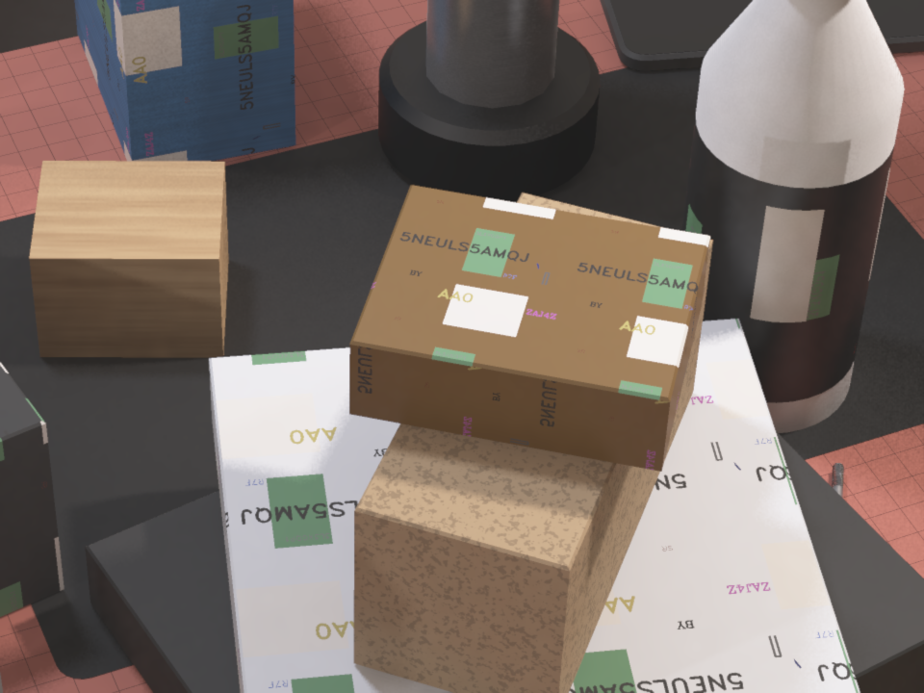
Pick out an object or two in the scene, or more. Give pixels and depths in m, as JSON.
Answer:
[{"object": "block", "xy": [130, 259], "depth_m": 0.886}]

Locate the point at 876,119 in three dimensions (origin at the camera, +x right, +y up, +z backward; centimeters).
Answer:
(13.0, 7.1, -81.7)

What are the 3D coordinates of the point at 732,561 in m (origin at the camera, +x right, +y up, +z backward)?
(0.081, -0.064, -0.779)

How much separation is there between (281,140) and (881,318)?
0.786 feet

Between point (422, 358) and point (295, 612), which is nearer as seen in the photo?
point (422, 358)

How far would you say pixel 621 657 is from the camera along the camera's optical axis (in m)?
0.750

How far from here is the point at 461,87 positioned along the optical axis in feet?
3.177

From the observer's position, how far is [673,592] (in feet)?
2.524

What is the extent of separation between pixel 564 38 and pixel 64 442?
26.0 centimetres

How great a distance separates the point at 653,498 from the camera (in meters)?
0.797

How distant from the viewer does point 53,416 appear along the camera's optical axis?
89.5cm

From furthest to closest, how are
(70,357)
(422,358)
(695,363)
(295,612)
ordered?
(70,357), (695,363), (295,612), (422,358)

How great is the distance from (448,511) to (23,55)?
417 millimetres

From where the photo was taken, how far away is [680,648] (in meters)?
0.754

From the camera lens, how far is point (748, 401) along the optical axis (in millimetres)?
829

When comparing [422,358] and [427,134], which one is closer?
[422,358]

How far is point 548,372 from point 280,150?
1.080 feet

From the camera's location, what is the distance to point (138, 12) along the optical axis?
94.0 cm
